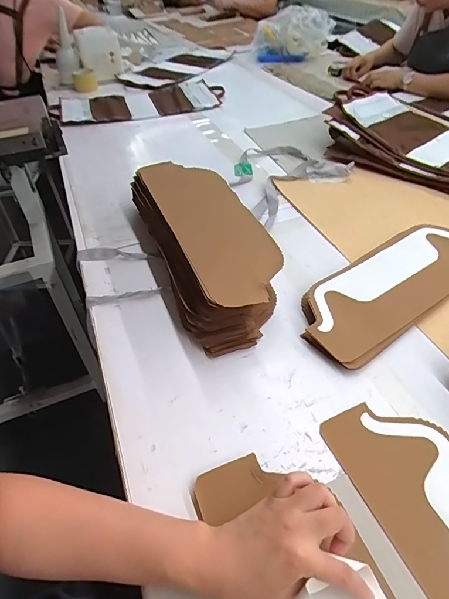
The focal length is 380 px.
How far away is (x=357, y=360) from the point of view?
0.522m

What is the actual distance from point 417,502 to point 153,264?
0.508 m

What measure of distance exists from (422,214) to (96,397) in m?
1.015

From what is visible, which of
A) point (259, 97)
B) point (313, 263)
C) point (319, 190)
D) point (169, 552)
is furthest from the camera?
point (259, 97)

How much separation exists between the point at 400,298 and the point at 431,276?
7.9cm

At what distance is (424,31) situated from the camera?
130.3 cm

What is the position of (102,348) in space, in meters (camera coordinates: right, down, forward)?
(-0.177, 0.071, 0.549)

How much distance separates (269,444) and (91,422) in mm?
887

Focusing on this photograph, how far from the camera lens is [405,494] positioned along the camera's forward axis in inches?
16.33

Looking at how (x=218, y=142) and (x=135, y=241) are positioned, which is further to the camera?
(x=218, y=142)

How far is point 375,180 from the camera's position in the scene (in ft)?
2.888

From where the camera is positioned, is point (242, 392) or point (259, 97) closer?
point (242, 392)

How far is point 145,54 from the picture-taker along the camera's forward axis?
1.699 m

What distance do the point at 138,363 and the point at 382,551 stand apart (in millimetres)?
361

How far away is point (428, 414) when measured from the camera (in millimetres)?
474

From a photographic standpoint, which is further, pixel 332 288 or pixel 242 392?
pixel 332 288

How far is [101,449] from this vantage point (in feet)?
3.915

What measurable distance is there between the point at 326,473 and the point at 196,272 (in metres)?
0.310

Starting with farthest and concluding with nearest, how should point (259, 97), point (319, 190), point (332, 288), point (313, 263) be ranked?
point (259, 97)
point (319, 190)
point (313, 263)
point (332, 288)

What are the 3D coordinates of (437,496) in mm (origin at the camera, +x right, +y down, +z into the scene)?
(228, 210, 405)

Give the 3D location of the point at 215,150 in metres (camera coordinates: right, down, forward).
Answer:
(-0.033, -0.539, 1.369)

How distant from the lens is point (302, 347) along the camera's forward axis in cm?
55.6

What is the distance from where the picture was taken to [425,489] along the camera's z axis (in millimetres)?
411
